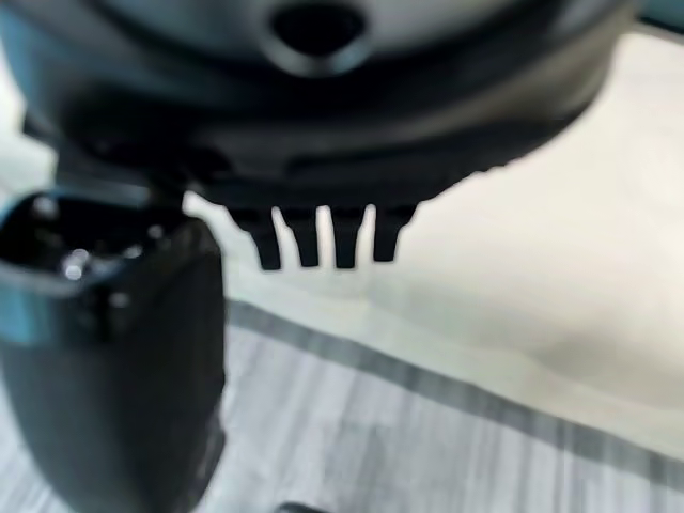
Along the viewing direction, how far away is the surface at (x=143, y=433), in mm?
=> Roughly 75 millimeters
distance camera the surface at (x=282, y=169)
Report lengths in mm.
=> Roughly 63 millimeters
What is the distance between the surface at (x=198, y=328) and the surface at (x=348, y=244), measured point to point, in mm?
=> Roughly 56 millimeters
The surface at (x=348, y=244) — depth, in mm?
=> Roughly 113 millimeters
